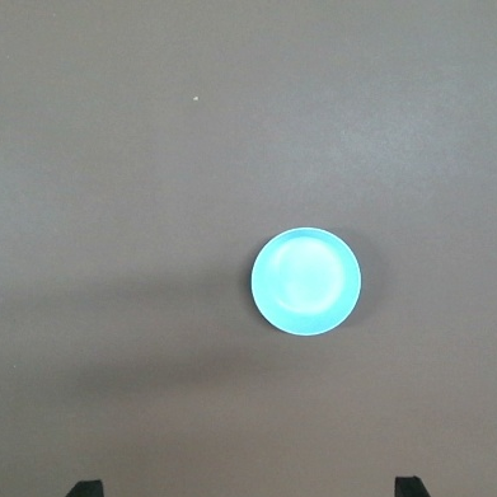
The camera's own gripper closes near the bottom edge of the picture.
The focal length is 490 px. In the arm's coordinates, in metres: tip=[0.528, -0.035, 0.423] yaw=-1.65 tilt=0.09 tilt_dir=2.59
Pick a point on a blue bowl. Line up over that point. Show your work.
Blue bowl: pixel (306, 280)
Spot straight below the gripper: (284, 287)
Error right in the picture ≈ 0.026 m
Error up in the picture ≈ 0.008 m
Picture right, in the arm's axes = (cos(yaw), sin(yaw)) = (cos(-1.65), sin(-1.65)) = (-0.079, -0.997)
Picture up, in the arm's axes = (-sin(yaw), cos(yaw)) = (0.997, -0.079)
Move = error right × picture right + error up × picture up = 0.026 × (-0.079, -0.997) + 0.008 × (0.997, -0.079) = (0.006, -0.027) m
Goal = tip + move = (0.528, -0.035) + (0.006, -0.027) = (0.534, -0.062) m
Distance to move = √(0.006² + (-0.027)²) = 0.028 m
Lined up before moving (within 0.02 m)? 0.028 ≥ 0.02, so no
